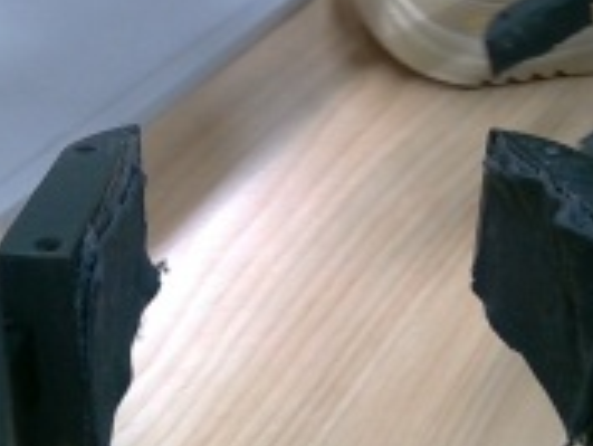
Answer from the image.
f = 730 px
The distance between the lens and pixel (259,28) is 319 millimetres.
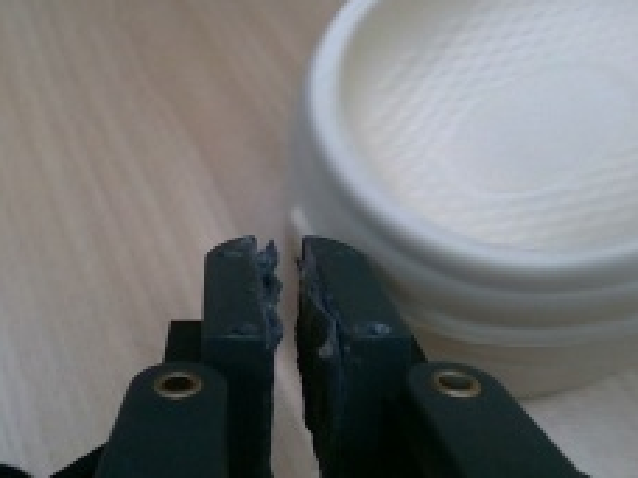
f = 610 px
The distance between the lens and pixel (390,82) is 127 millimetres.
